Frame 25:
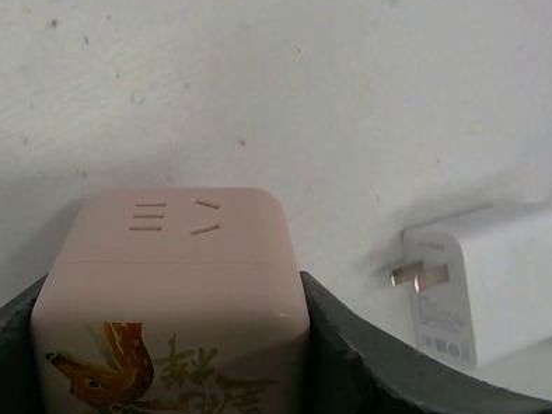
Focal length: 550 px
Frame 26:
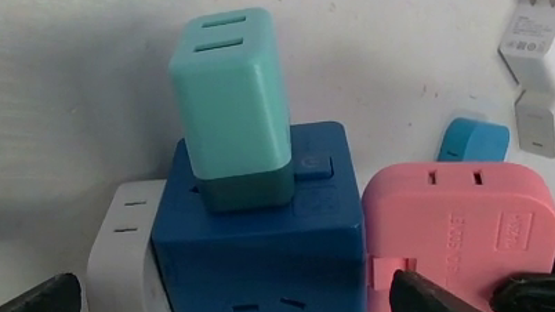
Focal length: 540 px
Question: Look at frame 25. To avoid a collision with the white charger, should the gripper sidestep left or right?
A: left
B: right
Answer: A

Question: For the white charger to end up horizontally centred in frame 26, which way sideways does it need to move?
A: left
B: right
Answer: B

